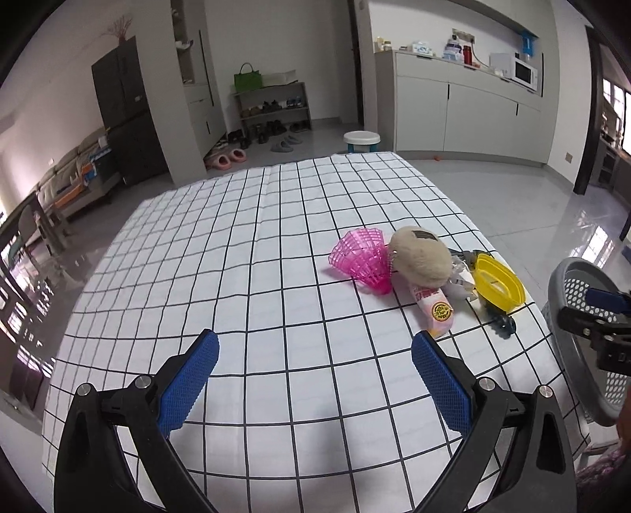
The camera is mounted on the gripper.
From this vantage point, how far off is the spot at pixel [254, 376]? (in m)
About 0.192 metres.
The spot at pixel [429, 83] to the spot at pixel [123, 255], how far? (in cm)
It's about 182.3 centimetres.
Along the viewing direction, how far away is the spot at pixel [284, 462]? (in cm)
Around 13.6 centimetres.
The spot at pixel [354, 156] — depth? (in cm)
About 52.6 centimetres from the camera.
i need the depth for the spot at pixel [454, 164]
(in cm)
Its depth is about 153.9 centimetres.
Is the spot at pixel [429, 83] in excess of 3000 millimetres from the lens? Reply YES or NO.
NO.
